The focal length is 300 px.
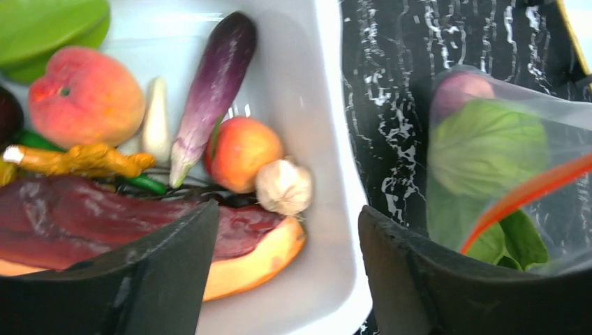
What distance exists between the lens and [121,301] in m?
0.067

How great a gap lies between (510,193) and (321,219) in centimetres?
13.1

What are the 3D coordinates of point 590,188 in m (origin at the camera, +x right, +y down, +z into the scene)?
(0.537, 0.033, 0.534)

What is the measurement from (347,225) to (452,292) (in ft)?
0.492

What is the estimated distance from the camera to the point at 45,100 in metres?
0.212

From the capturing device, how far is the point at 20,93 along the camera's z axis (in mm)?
249

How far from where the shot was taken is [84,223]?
0.208m

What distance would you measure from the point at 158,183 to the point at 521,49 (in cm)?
53.8

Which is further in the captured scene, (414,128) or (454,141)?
(414,128)

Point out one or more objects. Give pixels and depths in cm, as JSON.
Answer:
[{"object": "dark red slice", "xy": [105, 222], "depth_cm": 21.3}, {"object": "white bin", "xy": [328, 105], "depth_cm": 19.8}, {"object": "pale bulb", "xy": [282, 187], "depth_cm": 23.5}, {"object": "purple eggplant", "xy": [213, 84], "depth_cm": 26.9}]

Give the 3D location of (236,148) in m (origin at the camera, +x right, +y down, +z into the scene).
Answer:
(-0.045, -0.018, 0.250)

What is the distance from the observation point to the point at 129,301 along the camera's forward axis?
7.0 cm

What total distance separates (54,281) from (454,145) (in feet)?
0.999

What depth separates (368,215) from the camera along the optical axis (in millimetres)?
128

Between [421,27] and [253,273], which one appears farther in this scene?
[421,27]

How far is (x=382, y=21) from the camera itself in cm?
36.9

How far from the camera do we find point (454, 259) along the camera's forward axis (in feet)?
0.259

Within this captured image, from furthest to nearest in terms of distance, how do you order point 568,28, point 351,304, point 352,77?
point 568,28
point 352,77
point 351,304
